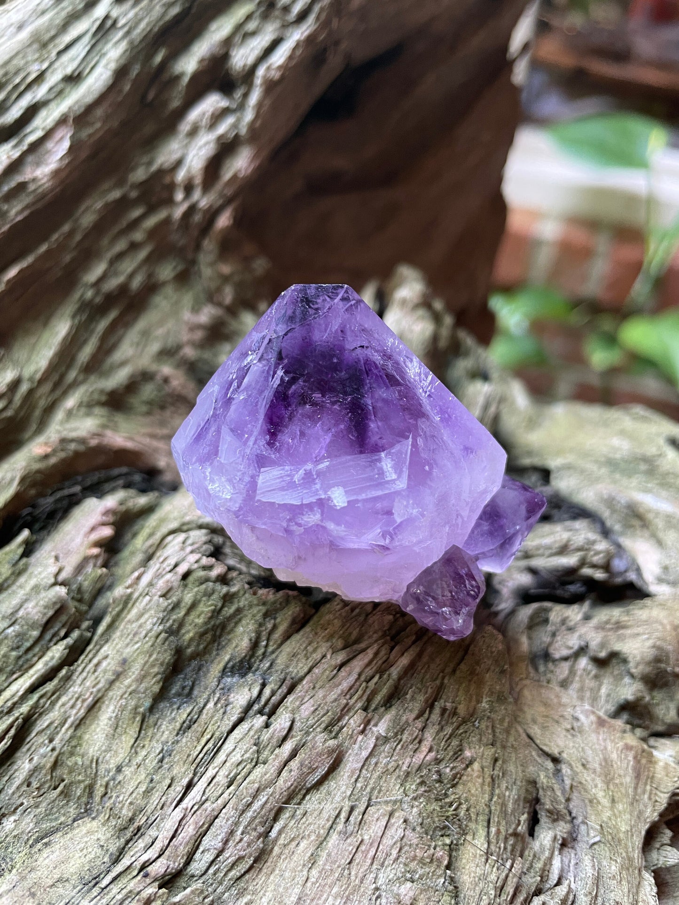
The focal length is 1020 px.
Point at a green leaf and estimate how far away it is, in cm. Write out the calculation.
Location: (611, 138)
Edge pixels: (548, 133), (667, 140)
Size in the image = √((667 − 548)² + (140 − 133)²) = 119 px
Real size ≈ 6.5 cm
Depth = focal length × real size / size in the image = 1020 × 6.5 / 119 = 55.7 cm
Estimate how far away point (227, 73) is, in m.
0.373
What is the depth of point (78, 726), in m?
0.290
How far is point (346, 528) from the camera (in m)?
0.287
